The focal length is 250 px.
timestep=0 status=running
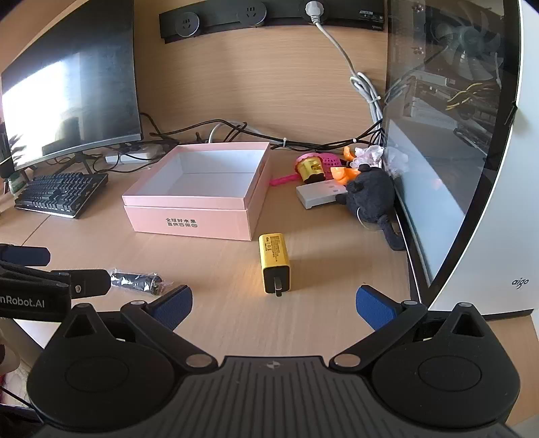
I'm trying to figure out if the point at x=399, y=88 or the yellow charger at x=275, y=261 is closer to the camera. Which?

The yellow charger at x=275, y=261

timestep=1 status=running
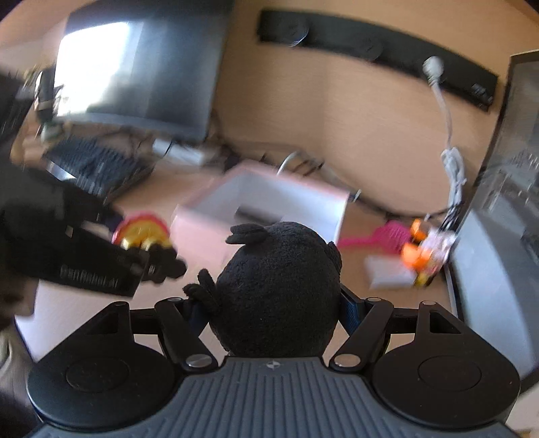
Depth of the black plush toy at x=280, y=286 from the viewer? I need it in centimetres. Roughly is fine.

10 cm

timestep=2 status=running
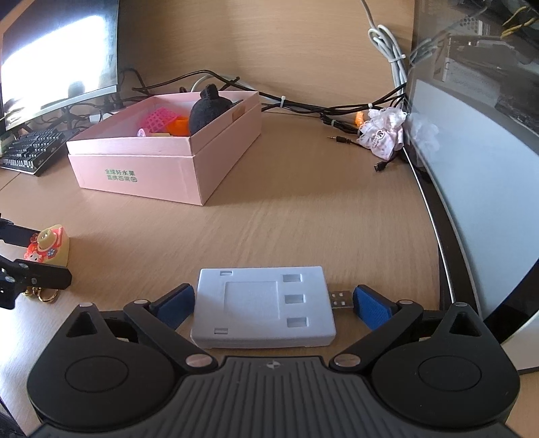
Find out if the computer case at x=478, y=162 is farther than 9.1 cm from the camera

Yes

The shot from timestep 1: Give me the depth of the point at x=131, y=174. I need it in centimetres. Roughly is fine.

43 cm

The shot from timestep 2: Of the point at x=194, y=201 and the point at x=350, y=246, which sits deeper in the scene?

The point at x=194, y=201

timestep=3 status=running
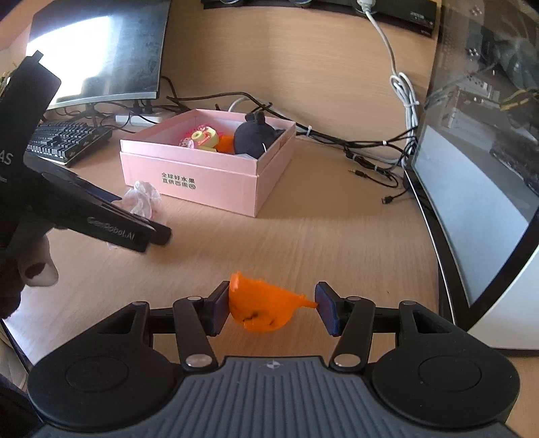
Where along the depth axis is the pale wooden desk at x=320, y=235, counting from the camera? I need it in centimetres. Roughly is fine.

27 cm

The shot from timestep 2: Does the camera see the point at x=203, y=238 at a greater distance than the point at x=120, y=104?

No

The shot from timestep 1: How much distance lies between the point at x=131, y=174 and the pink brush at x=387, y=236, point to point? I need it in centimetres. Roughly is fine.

50 cm

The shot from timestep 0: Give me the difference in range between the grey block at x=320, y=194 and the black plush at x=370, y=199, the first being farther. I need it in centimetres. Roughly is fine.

7 cm

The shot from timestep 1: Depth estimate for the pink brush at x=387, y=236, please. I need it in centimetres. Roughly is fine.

42 cm

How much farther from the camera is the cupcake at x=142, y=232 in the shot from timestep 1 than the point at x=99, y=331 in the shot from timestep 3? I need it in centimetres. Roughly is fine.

12 cm

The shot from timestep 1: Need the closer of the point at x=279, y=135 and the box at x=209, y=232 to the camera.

The box at x=209, y=232

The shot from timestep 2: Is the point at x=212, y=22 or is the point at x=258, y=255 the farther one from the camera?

The point at x=212, y=22

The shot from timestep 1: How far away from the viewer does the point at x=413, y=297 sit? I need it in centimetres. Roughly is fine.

33 cm

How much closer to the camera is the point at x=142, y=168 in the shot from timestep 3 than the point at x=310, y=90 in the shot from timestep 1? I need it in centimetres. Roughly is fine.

17 cm

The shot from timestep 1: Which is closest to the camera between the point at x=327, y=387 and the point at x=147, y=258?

The point at x=327, y=387

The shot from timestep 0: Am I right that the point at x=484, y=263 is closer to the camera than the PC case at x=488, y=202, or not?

No

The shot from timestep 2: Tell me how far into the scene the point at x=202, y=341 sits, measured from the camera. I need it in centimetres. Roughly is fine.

11 cm

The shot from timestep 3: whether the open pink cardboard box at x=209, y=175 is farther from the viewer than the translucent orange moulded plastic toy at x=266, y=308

Yes

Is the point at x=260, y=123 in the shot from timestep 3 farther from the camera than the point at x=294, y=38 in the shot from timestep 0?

No

